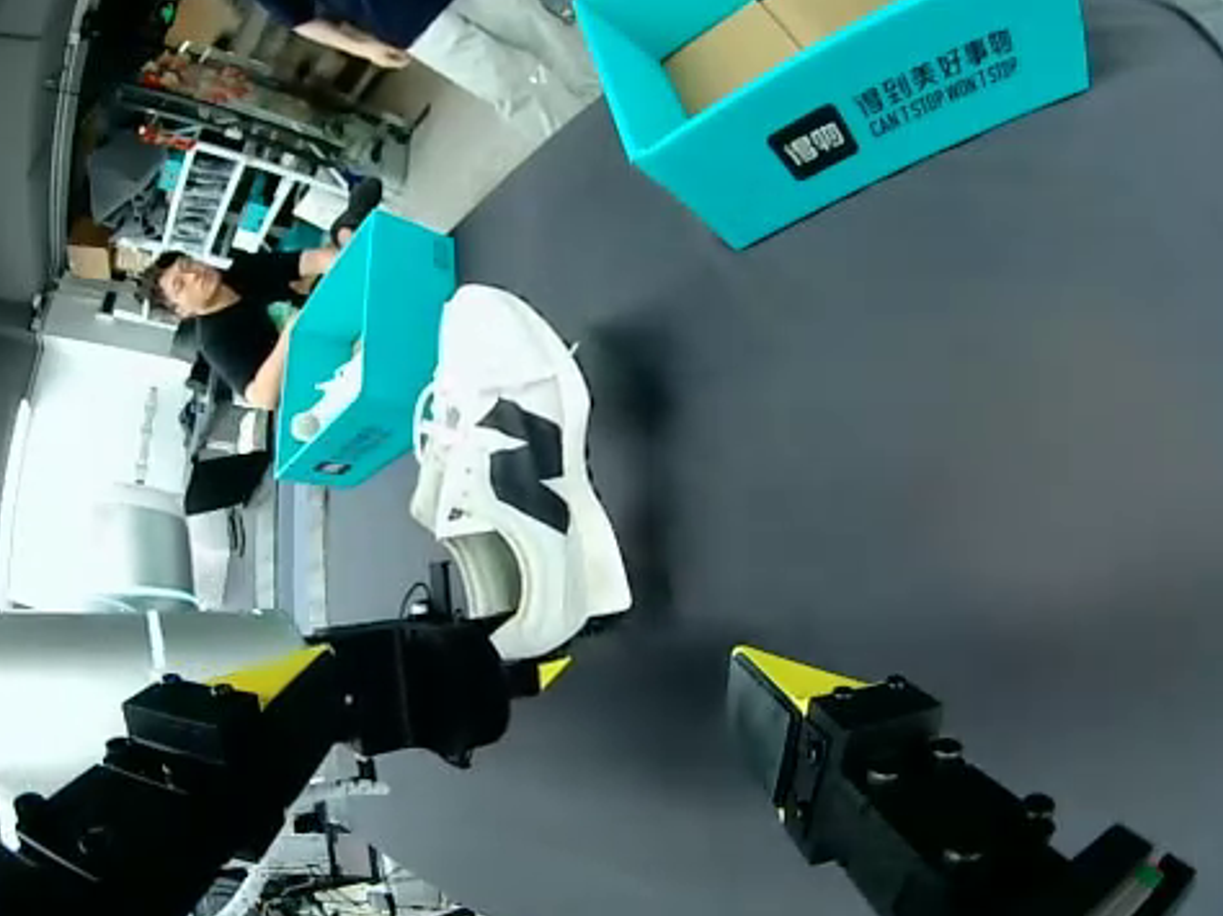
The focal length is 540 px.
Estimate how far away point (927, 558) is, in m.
0.269
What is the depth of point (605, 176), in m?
0.541
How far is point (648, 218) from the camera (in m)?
0.485
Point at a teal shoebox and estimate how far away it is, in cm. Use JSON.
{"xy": [372, 313], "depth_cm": 63.6}
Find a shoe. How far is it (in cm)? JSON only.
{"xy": [504, 488], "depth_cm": 35.7}
